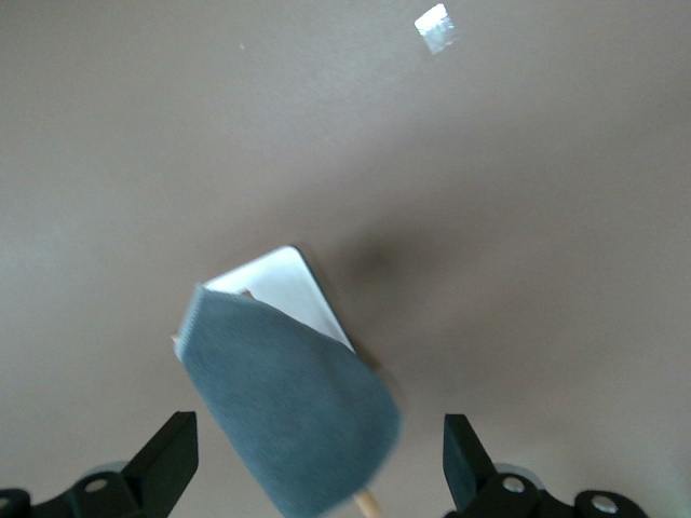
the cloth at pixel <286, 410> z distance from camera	323 millimeters
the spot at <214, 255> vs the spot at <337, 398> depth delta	62 millimeters
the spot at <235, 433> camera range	305 millimeters
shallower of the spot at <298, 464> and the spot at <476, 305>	the spot at <298, 464>
